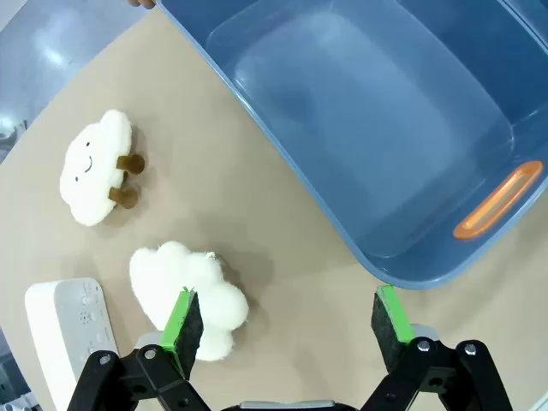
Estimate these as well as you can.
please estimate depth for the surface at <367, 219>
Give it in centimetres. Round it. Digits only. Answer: 23
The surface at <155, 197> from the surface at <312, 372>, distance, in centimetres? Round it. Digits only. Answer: 20
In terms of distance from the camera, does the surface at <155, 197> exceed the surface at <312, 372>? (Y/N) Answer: Y
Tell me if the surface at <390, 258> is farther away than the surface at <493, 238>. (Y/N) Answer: Y
